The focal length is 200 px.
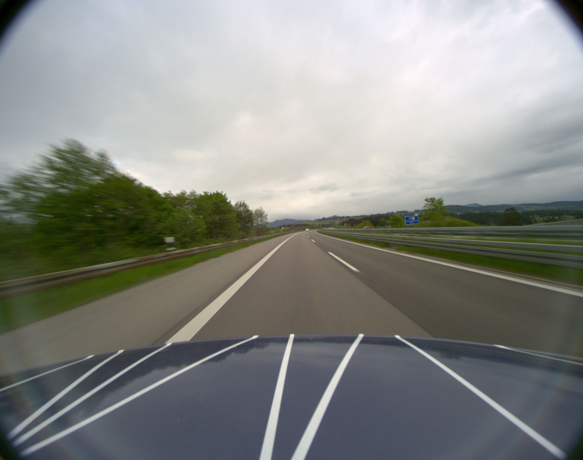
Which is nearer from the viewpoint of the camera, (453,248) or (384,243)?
(453,248)

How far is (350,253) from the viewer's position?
1349cm

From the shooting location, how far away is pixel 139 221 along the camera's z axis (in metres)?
19.3

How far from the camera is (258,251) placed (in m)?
16.1

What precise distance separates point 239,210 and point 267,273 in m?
47.0

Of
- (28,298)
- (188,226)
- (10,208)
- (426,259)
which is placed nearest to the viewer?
(28,298)

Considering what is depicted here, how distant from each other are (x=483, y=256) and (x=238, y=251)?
1444 cm

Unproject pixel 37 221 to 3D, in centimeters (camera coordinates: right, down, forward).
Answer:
(-1535, -65, 1230)

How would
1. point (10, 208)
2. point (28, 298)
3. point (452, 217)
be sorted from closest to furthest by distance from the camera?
point (28, 298) → point (10, 208) → point (452, 217)

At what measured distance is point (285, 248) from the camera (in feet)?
58.2

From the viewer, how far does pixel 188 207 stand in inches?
958

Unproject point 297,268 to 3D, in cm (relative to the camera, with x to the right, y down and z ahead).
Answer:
(22, 156, 886)

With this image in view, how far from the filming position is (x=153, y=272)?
7719mm

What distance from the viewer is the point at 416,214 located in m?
51.2

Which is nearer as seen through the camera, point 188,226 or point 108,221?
point 108,221

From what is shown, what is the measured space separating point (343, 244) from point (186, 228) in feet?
56.6

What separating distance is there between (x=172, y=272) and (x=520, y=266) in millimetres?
12238

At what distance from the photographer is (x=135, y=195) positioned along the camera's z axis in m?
17.0

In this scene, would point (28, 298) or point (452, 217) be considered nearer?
point (28, 298)

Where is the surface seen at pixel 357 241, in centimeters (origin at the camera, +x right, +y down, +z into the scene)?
(708, 96, 2242)

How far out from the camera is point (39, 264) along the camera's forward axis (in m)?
10.9

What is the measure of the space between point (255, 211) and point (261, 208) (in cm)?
468

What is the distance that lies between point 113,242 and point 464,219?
5653cm
